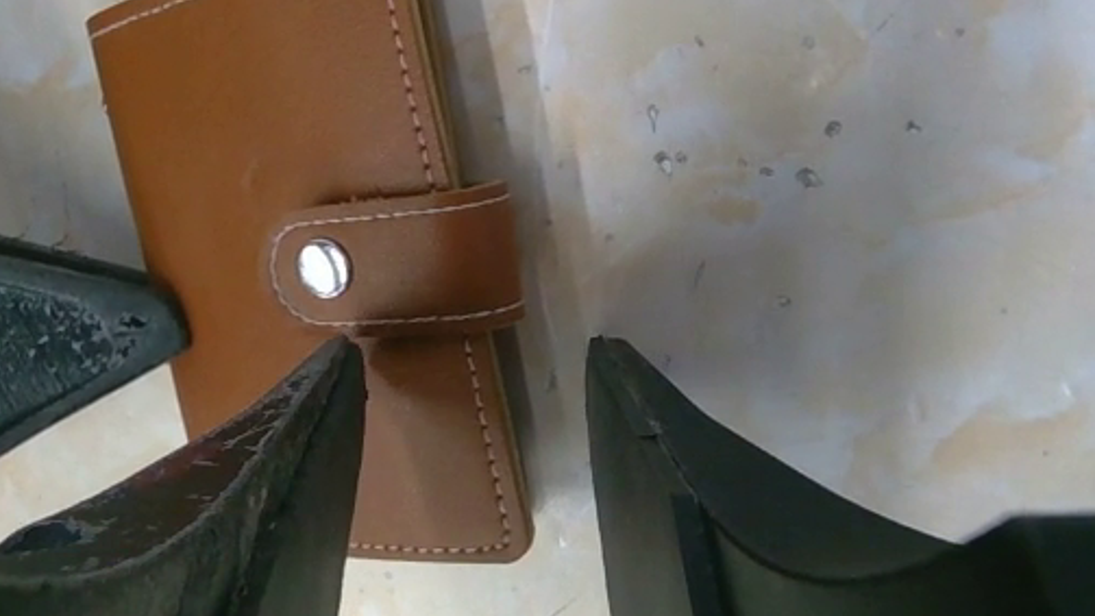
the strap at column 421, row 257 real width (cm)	2.2
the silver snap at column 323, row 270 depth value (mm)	156
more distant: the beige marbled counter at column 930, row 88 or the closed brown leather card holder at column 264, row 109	closed brown leather card holder
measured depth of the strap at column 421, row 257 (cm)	14.8
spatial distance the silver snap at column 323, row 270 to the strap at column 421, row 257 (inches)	0.7
